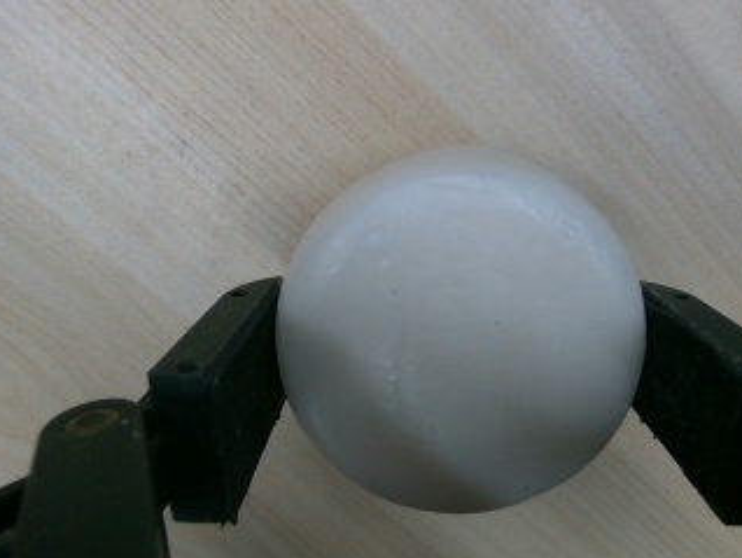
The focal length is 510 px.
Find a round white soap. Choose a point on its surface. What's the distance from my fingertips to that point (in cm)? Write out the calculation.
Where the fingertips would meet: pixel (449, 309), depth ≈ 11.2 cm
Round white soap: pixel (460, 316), depth ≈ 7.4 cm
Ahead = object depth - fingertip depth = 7.4 - 11.2 = -3.8 cm
Right of the fingertips ≈ -0.1 cm
Down from the fingertips ≈ -0.1 cm
Distance = √(ahead² + right² + down²) = √((-3.8)² + (-0.1)² + (-0.1)²) = 3.8 cm
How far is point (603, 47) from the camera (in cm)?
11.4
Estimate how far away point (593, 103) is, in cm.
11.7
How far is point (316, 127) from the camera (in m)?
0.117
